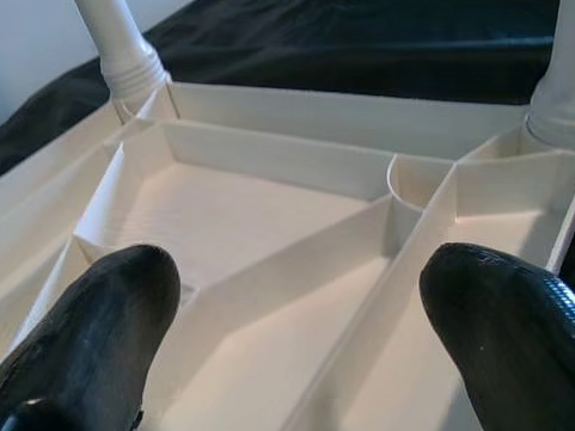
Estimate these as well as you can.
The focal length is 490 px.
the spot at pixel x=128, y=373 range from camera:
7.6cm
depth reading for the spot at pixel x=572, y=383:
6.2cm
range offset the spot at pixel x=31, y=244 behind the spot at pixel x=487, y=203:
6.1cm
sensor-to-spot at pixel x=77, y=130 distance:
34.6cm
